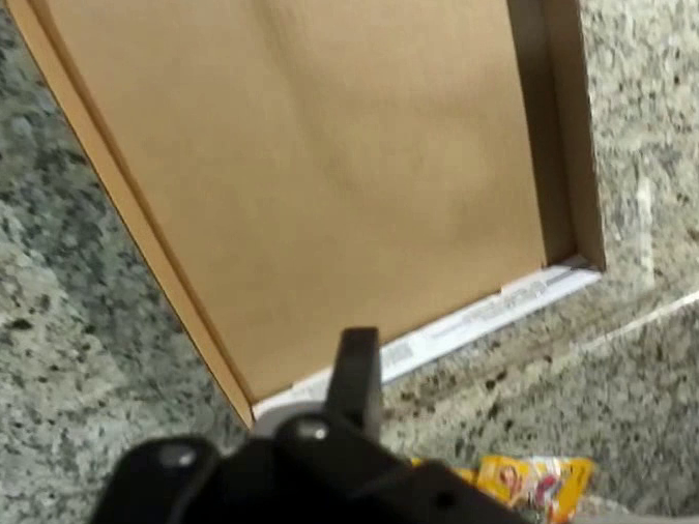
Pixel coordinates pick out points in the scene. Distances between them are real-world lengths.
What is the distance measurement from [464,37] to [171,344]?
1.015ft

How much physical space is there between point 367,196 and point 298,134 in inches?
2.84

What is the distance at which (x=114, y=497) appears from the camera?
102mm

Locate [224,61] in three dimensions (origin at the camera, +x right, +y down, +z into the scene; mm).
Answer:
(-77, -126, 496)

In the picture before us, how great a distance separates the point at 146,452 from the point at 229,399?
1.546 feet

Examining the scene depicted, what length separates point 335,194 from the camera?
22.19 inches

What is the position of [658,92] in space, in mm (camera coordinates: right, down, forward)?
(255, -141, 606)

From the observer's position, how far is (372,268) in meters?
0.604

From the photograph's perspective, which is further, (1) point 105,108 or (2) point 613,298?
(2) point 613,298

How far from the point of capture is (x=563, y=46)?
1.765 ft

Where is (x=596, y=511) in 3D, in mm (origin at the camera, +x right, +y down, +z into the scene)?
(226, 229, 667)

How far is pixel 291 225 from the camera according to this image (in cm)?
56.5

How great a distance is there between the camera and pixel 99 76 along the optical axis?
479 mm

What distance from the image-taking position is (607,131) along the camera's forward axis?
1.999ft

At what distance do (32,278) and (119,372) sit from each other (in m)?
0.096

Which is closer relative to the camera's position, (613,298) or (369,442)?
(369,442)

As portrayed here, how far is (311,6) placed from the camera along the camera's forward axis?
19.53 inches

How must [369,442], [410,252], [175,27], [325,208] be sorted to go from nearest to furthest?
[369,442]
[175,27]
[325,208]
[410,252]

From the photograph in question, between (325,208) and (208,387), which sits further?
(208,387)

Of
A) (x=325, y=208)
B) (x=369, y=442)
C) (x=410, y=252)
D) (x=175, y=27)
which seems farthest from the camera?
(x=410, y=252)

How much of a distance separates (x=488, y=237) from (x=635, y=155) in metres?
0.148

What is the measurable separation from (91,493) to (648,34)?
22.41 inches

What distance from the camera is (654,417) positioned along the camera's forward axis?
63.5cm
